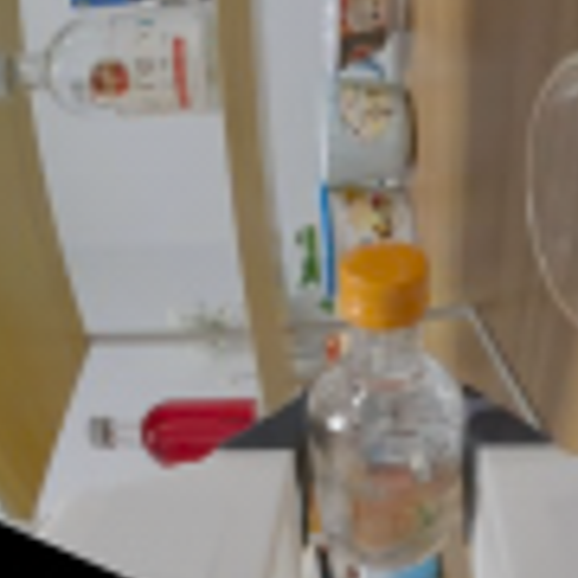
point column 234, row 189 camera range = 176 millimetres
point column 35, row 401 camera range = 339 millimetres
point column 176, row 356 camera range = 1672 millimetres
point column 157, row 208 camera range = 2202 millimetres
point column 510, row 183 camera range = 336 millimetres
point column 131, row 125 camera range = 2019 millimetres
